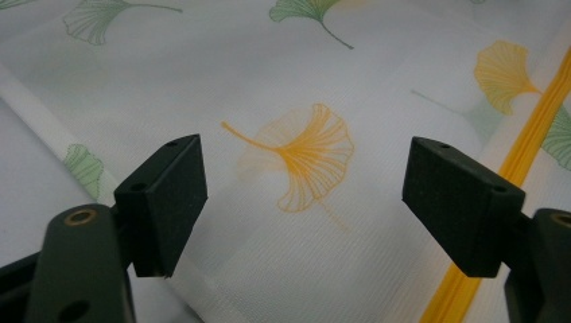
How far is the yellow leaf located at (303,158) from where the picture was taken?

The yellow leaf located at (303,158) sits about 13.2 centimetres away.

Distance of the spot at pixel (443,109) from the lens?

Roughly 14.9 centimetres from the viewpoint.

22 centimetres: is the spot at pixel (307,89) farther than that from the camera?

No.

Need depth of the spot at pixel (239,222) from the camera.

11.7 centimetres or so.

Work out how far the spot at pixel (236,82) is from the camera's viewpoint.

14.9 centimetres from the camera.

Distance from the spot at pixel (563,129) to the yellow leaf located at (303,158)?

About 13.5 centimetres apart.

